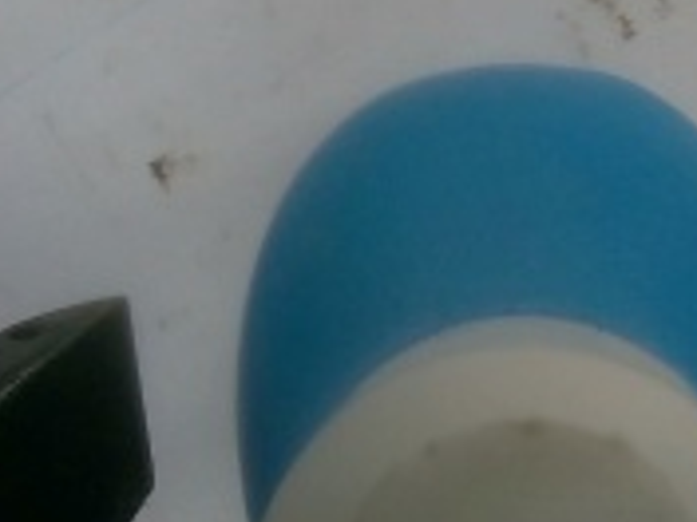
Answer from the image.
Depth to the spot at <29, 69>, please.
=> Roughly 24.8 cm.
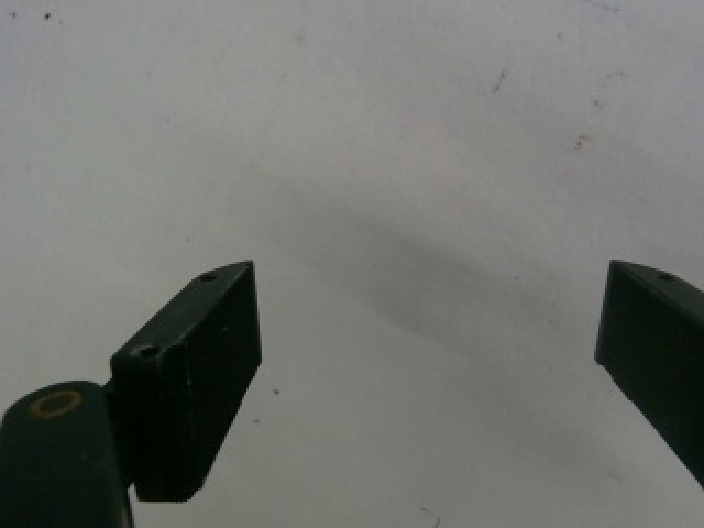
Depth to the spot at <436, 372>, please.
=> Roughly 13.8 cm.
